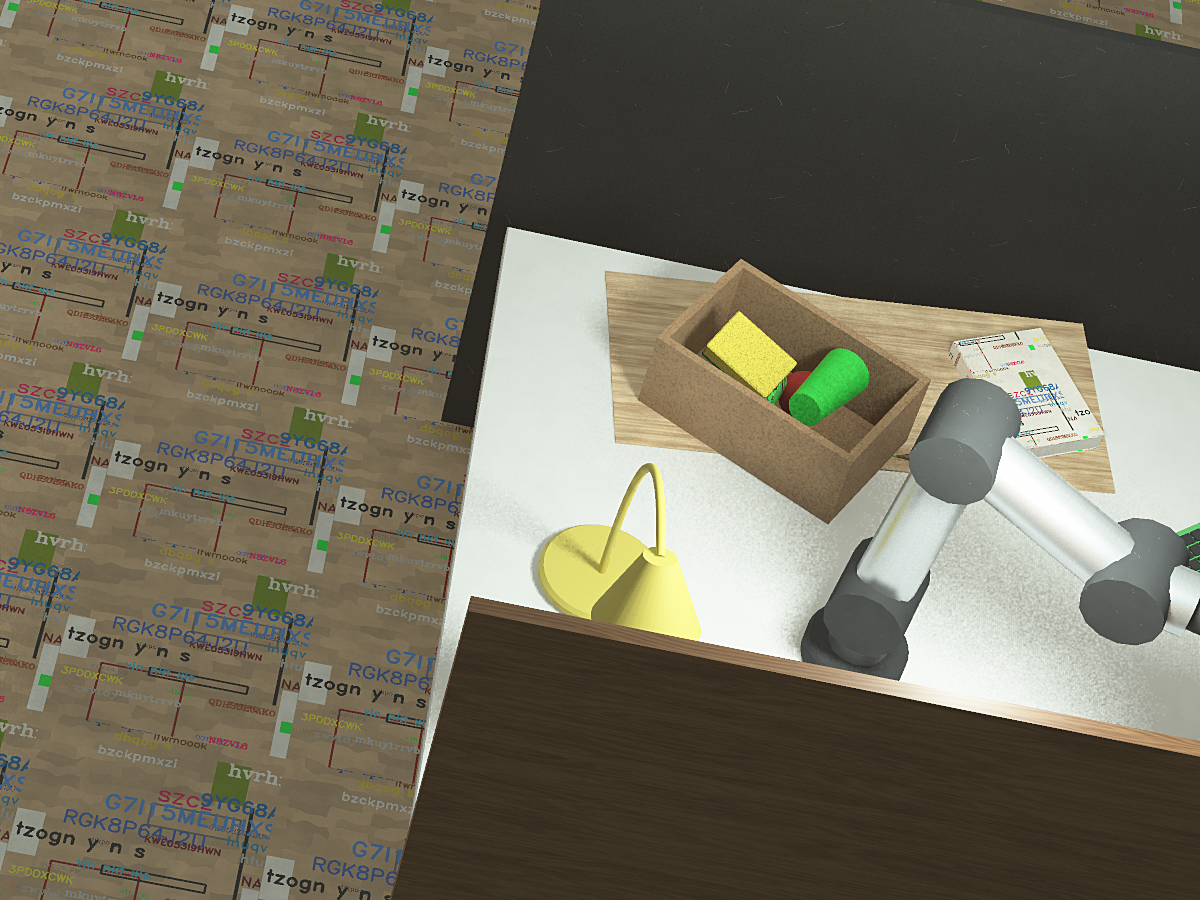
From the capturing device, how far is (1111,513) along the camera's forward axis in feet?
13.825

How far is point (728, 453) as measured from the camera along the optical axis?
413.2 cm

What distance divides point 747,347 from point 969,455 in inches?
22.72

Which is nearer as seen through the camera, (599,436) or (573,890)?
(573,890)

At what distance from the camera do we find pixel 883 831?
3.369 m

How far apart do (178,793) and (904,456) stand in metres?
1.164

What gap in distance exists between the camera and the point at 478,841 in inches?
135.77

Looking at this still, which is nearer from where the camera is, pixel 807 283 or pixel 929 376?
pixel 929 376

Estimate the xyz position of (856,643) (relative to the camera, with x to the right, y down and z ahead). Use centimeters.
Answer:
(30.8, 23.2, 385.9)

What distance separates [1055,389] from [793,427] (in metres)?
0.459

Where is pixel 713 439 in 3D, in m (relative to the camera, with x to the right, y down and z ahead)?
(0.146, -0.013, 4.134)

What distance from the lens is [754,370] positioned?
4092mm

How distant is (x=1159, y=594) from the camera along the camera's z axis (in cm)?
359.7

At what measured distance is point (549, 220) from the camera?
15.719ft

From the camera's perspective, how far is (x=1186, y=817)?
3.304 meters

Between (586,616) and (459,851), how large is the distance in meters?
0.513
